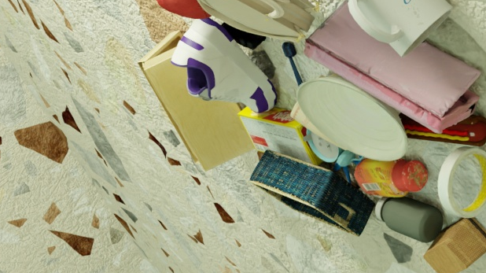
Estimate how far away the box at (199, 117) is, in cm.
143.2
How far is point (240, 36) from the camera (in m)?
1.202
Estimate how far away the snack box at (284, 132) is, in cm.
134.2
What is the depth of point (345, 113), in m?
0.994
